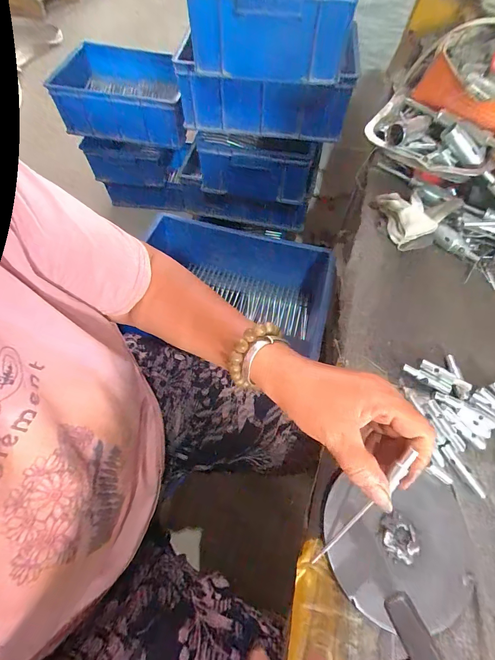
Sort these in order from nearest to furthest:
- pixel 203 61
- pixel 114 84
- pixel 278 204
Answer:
pixel 203 61 → pixel 278 204 → pixel 114 84

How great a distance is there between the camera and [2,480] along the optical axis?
22.0cm

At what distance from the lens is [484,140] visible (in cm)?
43.5

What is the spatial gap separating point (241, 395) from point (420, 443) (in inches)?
9.70

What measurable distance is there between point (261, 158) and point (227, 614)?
2.787ft

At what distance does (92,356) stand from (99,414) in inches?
2.18

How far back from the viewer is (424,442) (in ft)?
0.783

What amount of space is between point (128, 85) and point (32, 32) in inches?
52.77

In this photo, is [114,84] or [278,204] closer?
[278,204]

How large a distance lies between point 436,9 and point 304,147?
0.325 m

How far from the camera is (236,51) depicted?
59.3cm

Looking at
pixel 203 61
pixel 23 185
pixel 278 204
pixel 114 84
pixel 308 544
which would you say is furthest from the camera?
pixel 114 84

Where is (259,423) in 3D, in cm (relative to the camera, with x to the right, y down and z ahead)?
(1.5, 12.2, 42.7)

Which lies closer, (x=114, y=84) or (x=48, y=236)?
(x=48, y=236)

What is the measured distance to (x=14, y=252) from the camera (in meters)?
0.222

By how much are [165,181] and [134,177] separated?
4.49 inches

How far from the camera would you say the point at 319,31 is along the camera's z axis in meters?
0.547

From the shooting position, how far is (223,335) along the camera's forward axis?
299 millimetres

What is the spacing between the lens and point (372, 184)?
0.526m

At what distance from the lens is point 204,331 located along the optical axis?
314 mm

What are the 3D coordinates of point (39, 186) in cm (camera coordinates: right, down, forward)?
(-15.3, -10.6, 23.9)

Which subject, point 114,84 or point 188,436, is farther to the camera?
point 114,84

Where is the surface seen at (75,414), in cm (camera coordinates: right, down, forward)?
(-14.6, 7.2, 27.5)
